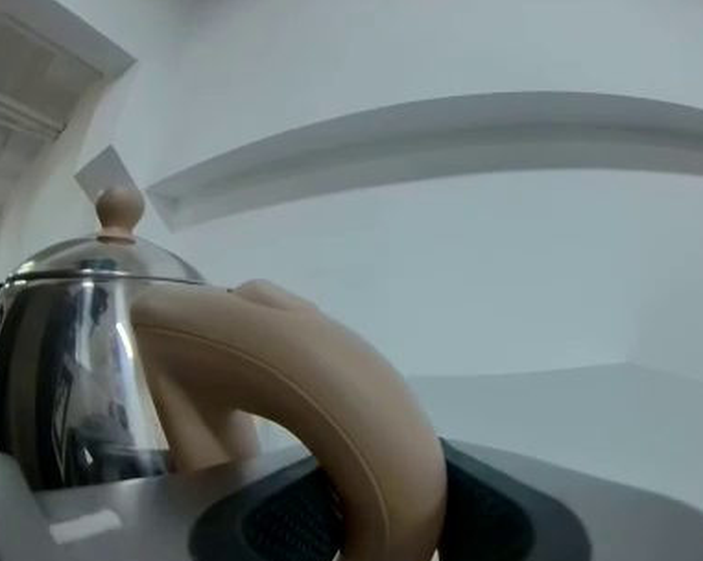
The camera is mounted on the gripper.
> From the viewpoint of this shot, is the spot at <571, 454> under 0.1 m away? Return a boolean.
false
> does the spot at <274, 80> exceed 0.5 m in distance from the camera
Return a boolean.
true
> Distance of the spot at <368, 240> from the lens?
0.823 m from the camera.
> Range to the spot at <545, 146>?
Maybe 0.663 m.
